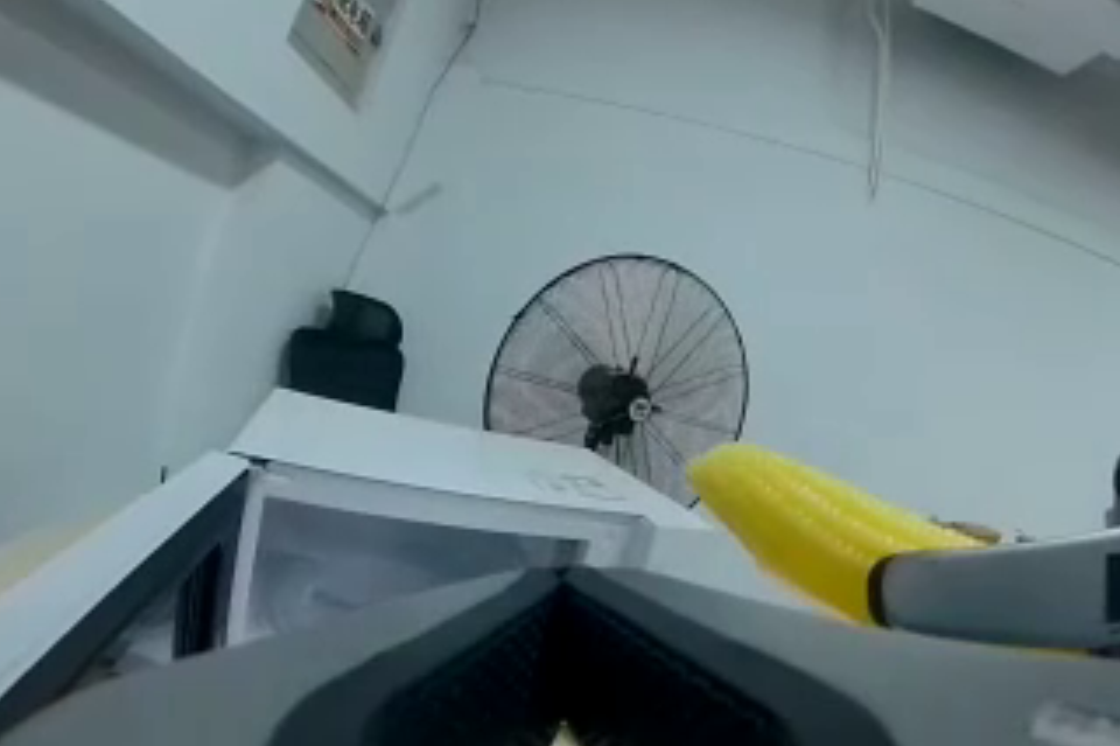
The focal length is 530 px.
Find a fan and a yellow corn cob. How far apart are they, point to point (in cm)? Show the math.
Fan: at (621, 358), depth ≈ 140.2 cm
Yellow corn cob: at (824, 534), depth ≈ 15.0 cm
Difference across the image ≈ 13.3 cm
Depth difference = 140.2 − 15.0 = 125.2 cm
Distance = √(difference across the image² + depth difference²) = √(13.3² + 125.2²) = 125.9 cm
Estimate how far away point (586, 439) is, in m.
1.40
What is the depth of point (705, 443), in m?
1.36
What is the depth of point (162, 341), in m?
1.13
